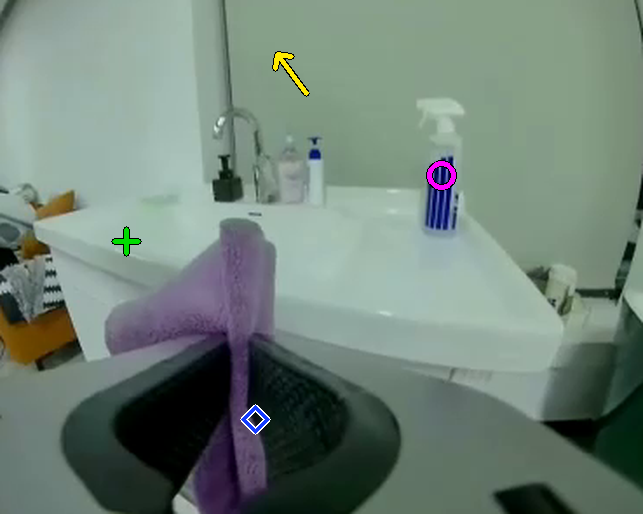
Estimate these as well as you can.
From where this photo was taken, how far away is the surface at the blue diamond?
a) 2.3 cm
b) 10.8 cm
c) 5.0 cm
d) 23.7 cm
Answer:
b
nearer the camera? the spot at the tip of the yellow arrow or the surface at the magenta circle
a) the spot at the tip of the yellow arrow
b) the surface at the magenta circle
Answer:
b
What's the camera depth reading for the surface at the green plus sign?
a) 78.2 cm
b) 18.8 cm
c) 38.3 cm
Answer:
c
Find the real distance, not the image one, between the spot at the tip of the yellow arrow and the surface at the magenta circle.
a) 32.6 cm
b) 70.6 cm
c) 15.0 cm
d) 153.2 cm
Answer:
b
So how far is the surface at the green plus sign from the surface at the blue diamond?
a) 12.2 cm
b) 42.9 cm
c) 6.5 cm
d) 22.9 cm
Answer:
b
